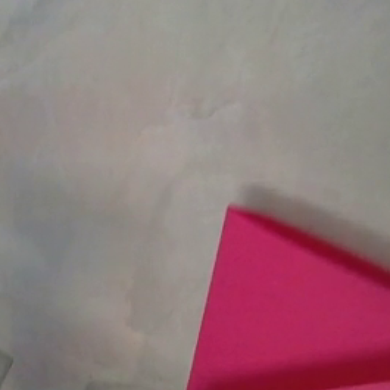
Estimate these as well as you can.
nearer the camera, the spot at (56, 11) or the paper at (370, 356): paper at (370, 356)
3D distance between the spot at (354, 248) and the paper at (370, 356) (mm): 24
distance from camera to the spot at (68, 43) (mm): 201
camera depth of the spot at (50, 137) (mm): 215
